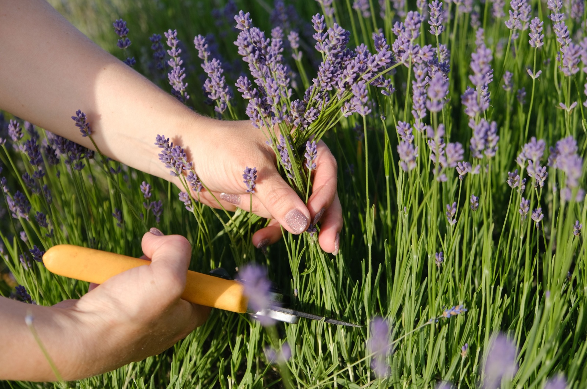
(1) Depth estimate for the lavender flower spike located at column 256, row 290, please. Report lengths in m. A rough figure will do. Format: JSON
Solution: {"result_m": 0.34}
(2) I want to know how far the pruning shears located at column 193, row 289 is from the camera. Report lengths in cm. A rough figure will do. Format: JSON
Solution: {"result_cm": 41}
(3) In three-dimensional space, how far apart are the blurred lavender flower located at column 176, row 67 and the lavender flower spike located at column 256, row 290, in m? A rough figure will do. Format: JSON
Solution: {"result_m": 0.21}
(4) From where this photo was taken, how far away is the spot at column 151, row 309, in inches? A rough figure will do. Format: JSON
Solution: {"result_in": 15}
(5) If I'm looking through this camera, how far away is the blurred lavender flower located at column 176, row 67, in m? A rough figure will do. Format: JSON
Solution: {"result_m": 0.49}
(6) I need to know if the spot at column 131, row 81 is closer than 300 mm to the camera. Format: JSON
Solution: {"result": false}
